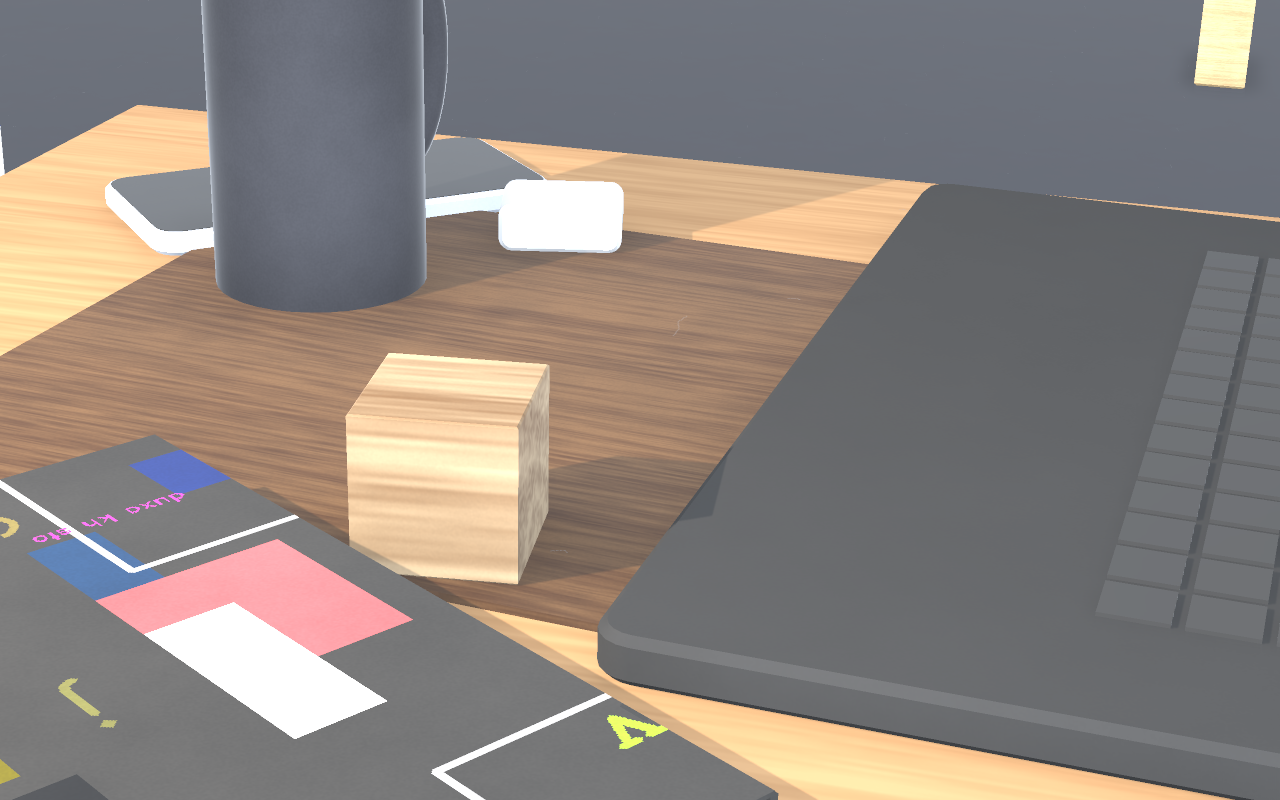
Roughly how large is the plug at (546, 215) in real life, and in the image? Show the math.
True size ≈ 4.0 cm
Edges: (499, 214), (622, 217)
Size in the image = √((622 - 499)² + (217 - 214)²) = 123 px
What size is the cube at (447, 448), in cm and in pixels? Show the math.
True size ≈ 5.3 cm
Edges: (438, 577), (454, 358)
Size in the image = √((454 - 438)² + (577 - 358)²) = 220 px
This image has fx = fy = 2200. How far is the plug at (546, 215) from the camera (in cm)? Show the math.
Distance = focal length · true size / size in the image = 2200 · 4.0 / 123 = 71.5 cm
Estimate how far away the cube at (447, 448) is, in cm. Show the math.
Distance = focal length · true size / size in the image = 2200 · 5.3 / 220 = 53.0 cm
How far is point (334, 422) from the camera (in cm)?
58.9
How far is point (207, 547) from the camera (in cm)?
47.4
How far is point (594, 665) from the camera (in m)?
0.475
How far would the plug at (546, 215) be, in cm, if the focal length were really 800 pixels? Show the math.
Distance = focal length · true size / size in the image = 800 · 4.0 / 123 = 26.0 cm
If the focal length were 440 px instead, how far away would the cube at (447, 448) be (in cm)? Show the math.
Distance = focal length · true size / size in the image = 440 · 5.3 / 220 = 10.6 cm
